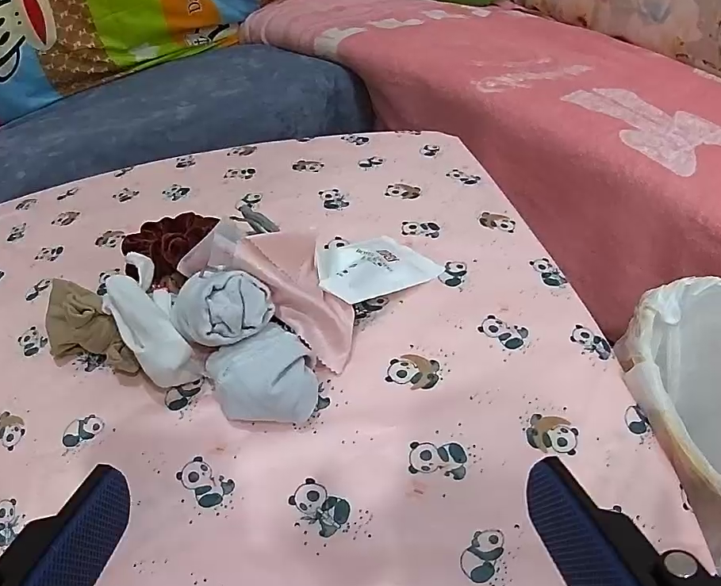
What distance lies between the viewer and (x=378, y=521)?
24.4 centimetres

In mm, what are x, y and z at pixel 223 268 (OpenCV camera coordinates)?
(-84, -16, 292)

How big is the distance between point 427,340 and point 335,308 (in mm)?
69

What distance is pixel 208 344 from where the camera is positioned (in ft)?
0.94

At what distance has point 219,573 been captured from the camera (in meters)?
0.22

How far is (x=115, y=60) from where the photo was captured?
2.848 ft

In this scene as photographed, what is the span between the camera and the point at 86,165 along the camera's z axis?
615 mm

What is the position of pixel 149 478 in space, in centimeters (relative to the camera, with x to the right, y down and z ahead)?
(-12.7, 11.2, 26.1)

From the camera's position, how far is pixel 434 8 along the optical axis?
0.99 meters

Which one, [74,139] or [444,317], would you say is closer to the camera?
[444,317]

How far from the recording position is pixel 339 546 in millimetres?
233

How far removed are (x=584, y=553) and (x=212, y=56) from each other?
1.13 m

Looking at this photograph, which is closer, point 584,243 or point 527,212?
point 584,243

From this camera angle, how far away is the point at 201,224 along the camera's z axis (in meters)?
0.38

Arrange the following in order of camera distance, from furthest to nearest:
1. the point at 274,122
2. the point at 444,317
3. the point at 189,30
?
1. the point at 189,30
2. the point at 274,122
3. the point at 444,317

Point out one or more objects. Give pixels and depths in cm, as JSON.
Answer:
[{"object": "flat white packet", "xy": [373, 273], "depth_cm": 35.3}, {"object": "bench", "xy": [238, 557], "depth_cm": 22.7}]

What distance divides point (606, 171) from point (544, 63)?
0.33 metres

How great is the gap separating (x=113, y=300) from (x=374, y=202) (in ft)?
0.90
